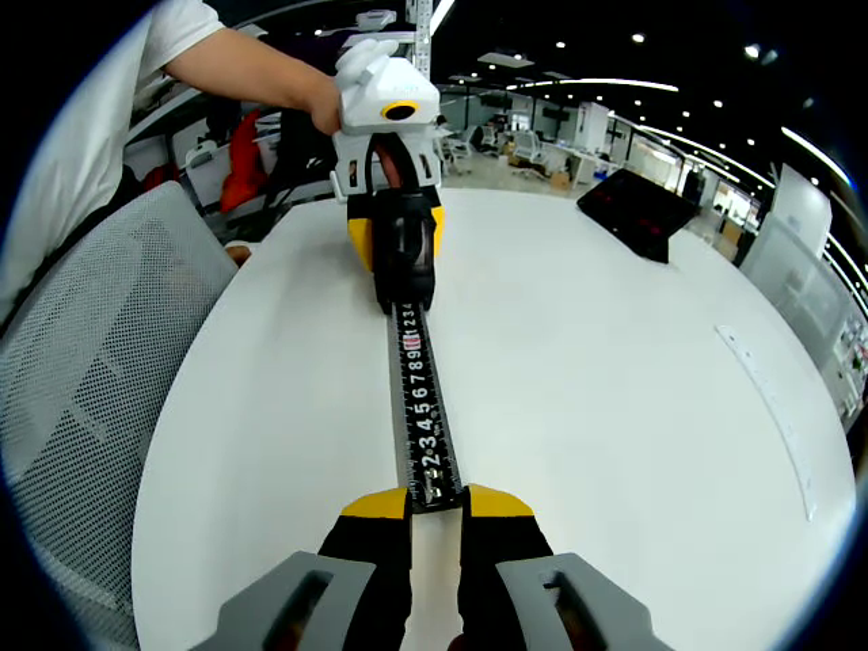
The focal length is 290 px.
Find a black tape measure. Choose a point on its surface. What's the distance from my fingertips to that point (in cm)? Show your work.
Where the fingertips would meet: at (446, 476), depth: about 12.5 cm
Black tape measure: at (429, 460), depth: about 12.4 cm
Forward = object depth - fingertip depth = 12.4 - 12.5 = -0.1 cm
Right of the fingertips: about -0.8 cm
Down from the fingertips: about -0.9 cm
Straight-line distance = sqrt(forward^2 + right^2 + down^2) = sqrt((-0.1)^2 + (-0.8)^2 + (-0.9)^2) = 1.2 cm
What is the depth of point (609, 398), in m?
0.167
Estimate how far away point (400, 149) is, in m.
0.221
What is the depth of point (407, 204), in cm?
19.5
